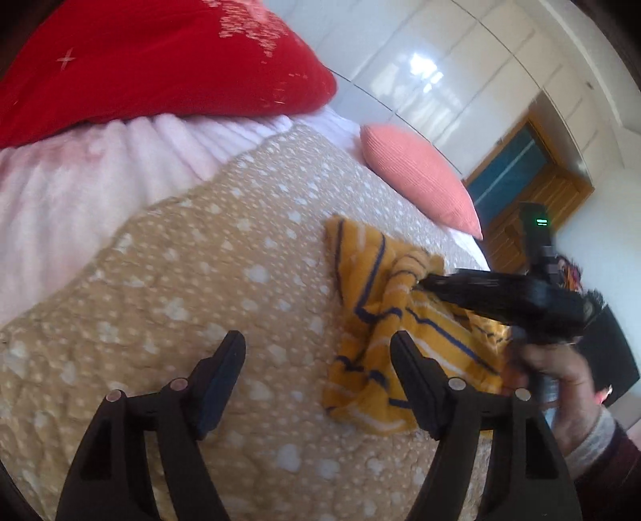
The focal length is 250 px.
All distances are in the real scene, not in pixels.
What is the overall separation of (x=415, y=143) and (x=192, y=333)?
2.060ft

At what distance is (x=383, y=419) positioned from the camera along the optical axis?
0.120m

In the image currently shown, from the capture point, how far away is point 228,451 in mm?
85

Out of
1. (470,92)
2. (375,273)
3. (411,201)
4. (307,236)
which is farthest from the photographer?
(470,92)

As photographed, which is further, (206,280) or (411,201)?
(411,201)

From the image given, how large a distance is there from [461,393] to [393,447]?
116 millimetres

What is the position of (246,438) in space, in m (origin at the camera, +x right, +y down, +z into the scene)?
(-0.035, 0.084, 0.096)

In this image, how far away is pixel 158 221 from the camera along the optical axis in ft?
0.474

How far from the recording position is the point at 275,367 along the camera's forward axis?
0.136 metres

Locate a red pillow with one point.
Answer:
(152, 60)

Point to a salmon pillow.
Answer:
(421, 176)

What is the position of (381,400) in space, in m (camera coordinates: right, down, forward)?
(0.036, 0.075, 0.121)

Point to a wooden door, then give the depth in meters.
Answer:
(521,180), 2.434 meters

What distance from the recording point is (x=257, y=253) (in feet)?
0.610

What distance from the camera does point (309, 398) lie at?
0.134 metres

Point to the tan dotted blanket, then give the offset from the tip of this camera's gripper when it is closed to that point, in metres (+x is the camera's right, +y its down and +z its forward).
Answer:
(208, 257), offset (-0.074, -0.042, 0.026)

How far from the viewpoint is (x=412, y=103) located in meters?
1.636

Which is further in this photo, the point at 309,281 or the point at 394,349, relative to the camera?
the point at 309,281

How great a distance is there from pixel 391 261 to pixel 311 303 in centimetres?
7.7

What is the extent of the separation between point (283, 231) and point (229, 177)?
0.256ft

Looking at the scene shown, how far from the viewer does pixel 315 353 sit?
0.161m
